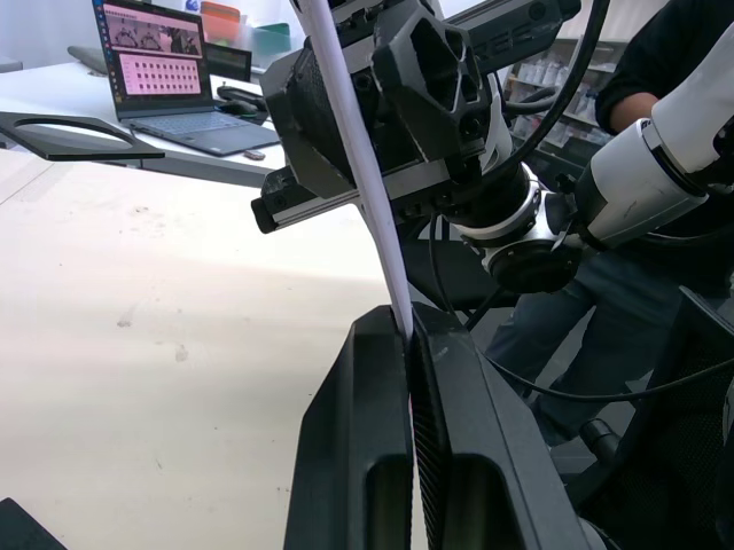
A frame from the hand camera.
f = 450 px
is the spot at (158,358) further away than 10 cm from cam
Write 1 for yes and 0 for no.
1
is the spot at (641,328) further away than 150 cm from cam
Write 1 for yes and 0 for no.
0
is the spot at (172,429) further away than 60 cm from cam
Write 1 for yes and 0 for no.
0
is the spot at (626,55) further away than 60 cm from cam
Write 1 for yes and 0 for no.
1
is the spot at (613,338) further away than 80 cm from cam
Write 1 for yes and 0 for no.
1
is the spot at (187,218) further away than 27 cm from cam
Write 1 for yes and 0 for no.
1
